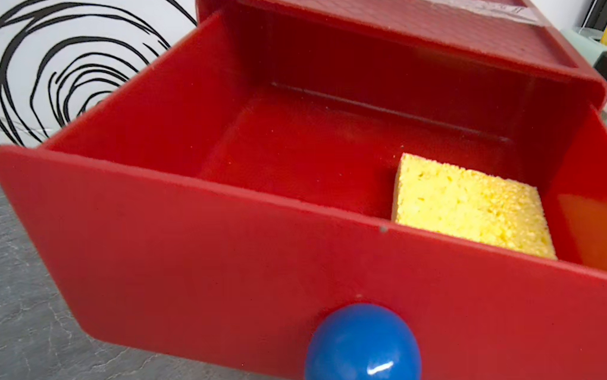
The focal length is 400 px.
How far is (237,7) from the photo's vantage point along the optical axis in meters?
0.22

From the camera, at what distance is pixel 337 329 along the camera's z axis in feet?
0.30

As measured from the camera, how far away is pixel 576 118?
0.18 meters

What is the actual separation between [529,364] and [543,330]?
0.047 ft

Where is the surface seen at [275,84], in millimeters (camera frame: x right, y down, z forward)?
(-16, -62, 282)

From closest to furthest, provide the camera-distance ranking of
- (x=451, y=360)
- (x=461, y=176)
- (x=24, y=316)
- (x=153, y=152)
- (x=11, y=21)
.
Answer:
(x=451, y=360) → (x=153, y=152) → (x=461, y=176) → (x=24, y=316) → (x=11, y=21)

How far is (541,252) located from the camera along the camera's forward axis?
0.525 feet

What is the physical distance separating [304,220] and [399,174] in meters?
0.12

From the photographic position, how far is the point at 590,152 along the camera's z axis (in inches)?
6.45

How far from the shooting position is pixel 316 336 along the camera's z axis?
95mm

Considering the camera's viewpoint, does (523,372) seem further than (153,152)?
No

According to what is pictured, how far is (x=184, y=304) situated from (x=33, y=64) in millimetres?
467

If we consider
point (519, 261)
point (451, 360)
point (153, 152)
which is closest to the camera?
point (519, 261)

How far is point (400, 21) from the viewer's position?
20.2cm

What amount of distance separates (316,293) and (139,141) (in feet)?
0.28

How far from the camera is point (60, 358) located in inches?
11.66

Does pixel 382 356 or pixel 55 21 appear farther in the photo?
pixel 55 21

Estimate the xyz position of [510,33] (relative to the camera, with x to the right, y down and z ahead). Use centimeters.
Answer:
(11.5, -8.0, 21.8)

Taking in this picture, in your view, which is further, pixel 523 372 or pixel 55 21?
pixel 55 21

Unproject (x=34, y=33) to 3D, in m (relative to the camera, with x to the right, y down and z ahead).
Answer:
(-0.263, -0.140, 0.481)

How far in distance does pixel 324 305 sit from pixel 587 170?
138mm

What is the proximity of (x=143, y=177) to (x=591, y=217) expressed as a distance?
6.39 inches

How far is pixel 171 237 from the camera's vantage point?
10.7 centimetres
